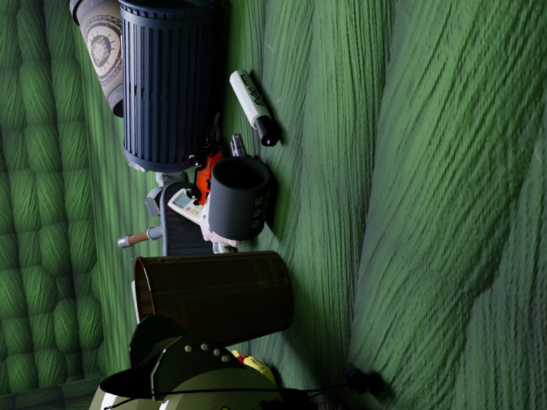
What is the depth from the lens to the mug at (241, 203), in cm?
80.4
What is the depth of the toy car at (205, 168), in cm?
94.1
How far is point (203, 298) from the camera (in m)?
0.720
